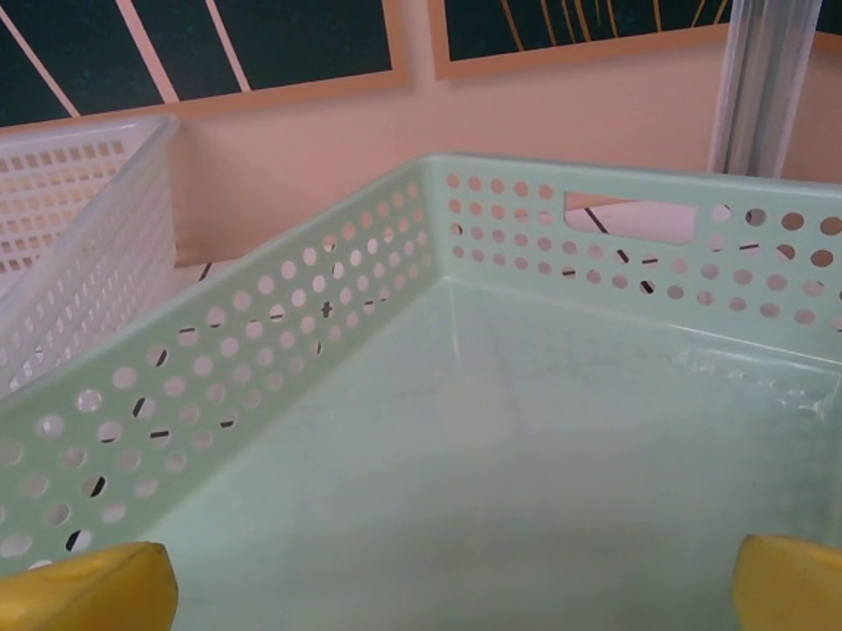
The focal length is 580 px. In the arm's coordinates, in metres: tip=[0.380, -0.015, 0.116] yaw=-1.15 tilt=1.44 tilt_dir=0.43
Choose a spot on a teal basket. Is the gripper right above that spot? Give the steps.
Teal basket: pixel (459, 447)
Going straight down, the gripper lands: below the image
Gap right in the image ≈ -0.007 m
Gap up in the image ≈ 0.134 m
Image right, in the arm's axes = (cos(yaw), sin(yaw)) = (cos(-1.15), sin(-1.15)) = (0.408, -0.913)
Image up, in the arm's axes = (-sin(yaw), cos(yaw)) = (0.913, 0.408)
Move = gap right × image right + gap up × image up = -0.007 × (0.408, -0.913) + 0.134 × (0.913, 0.408) = (0.119, 0.061) m
Goal = tip + move = (0.380, -0.015) + (0.119, 0.061) = (0.499, 0.046) m
Length of the move = √(0.119² + 0.061²) = 0.134 m
Lined up (within 0.02 m)? 0.134 ≥ 0.02, so no
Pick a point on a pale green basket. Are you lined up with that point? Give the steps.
Pale green basket: pixel (784, 289)
Going straight down, the gripper lands: below the image
Gap right in the image ≈ 0.149 m
Gap up in the image ≈ 0.180 m
Image right, in the arm's axes = (cos(yaw), sin(yaw)) = (cos(-1.15), sin(-1.15)) = (0.408, -0.913)
Image up, in the arm's axes = (-sin(yaw), cos(yaw)) = (0.913, 0.408)
Move = gap right × image right + gap up × image up = 0.149 × (0.408, -0.913) + 0.180 × (0.913, 0.408) = (0.225, -0.063) m
Goal = tip + move = (0.380, -0.015) + (0.225, -0.063) = (0.605, -0.078) m
Length of the move = √(0.225² + (-0.063)²) = 0.234 m
Lined up (within 0.02 m)? 0.234 ≥ 0.02, so no
